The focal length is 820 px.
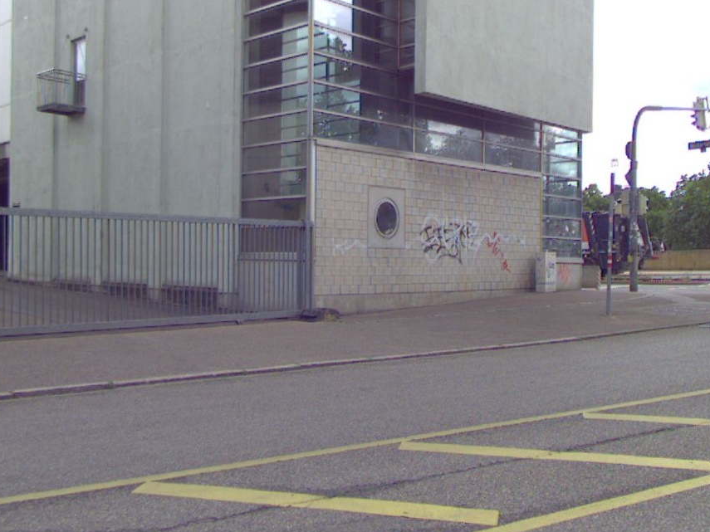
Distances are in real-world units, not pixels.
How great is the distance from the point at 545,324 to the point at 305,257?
5.09m

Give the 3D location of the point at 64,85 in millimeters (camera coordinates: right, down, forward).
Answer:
(-8858, -5287, 24420)

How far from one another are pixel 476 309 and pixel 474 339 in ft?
14.2

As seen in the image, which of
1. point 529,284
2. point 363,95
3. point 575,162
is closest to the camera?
point 363,95

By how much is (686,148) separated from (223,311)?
43.2 feet

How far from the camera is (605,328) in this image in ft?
49.8

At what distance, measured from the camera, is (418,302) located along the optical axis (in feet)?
62.5

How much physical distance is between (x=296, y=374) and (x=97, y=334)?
4.46 meters

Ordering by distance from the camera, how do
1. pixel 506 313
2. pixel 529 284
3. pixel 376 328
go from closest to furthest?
1. pixel 376 328
2. pixel 506 313
3. pixel 529 284

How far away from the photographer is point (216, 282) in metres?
19.2

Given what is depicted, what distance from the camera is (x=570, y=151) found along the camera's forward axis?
2617 cm

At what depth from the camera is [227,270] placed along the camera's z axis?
746 inches

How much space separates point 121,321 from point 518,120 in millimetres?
13976

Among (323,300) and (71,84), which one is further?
(71,84)

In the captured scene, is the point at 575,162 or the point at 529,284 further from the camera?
the point at 575,162

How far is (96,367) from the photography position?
32.8ft

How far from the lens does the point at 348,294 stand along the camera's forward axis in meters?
18.4

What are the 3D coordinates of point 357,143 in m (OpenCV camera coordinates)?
(0.05, -2.68, 18.63)

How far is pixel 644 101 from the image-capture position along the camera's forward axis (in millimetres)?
27355

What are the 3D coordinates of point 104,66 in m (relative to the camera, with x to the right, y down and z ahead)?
(-7.15, -5.46, 22.87)

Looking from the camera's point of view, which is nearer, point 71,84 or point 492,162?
point 492,162

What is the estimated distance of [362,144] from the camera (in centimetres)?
1869

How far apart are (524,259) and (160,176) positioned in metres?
10.6
